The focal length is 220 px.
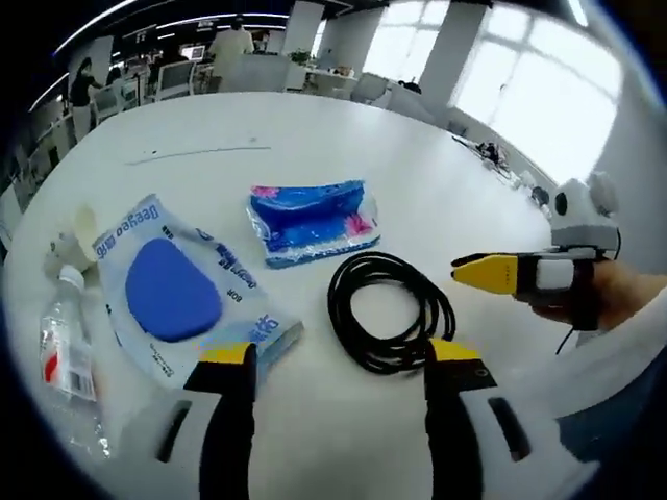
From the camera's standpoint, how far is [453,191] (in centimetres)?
43.5

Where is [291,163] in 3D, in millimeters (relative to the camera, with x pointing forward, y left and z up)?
(325, 78, 134)

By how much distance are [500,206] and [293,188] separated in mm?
562

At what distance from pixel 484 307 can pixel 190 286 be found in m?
0.314

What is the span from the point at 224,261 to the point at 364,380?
152 mm

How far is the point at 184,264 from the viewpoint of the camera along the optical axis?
0.156 metres

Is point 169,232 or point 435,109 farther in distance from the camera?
point 435,109

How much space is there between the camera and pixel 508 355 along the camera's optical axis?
18.2 centimetres

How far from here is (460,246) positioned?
0.969 feet

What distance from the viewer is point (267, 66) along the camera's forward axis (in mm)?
1030

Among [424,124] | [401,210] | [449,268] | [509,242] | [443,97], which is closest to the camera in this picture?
[449,268]

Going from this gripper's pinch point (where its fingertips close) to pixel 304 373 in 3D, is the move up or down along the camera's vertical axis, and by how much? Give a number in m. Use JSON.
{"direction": "down", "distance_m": 0.041}

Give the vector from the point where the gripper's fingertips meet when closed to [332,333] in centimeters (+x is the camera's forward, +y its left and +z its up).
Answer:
(4.3, 0.3, -1.8)

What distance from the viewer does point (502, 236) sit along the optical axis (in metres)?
0.370

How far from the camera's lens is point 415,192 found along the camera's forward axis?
368mm

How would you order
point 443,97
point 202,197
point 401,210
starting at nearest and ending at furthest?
point 202,197 < point 401,210 < point 443,97

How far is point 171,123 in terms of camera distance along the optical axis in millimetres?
367

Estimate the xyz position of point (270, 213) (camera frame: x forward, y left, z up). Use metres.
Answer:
(0.202, 0.067, 0.033)

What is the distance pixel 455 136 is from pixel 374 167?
3.654ft

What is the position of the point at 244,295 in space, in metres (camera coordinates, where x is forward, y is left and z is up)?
(0.160, 0.076, -0.038)

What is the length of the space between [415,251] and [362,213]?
80 millimetres

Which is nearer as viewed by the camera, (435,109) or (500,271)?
(500,271)

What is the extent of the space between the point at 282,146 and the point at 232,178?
0.138 meters

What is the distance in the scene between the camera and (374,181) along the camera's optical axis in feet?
1.152

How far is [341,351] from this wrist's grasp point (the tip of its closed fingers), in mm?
46

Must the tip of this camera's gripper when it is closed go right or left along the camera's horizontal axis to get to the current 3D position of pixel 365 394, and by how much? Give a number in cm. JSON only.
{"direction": "right", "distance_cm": 2.1}

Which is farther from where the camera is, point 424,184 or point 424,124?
point 424,124
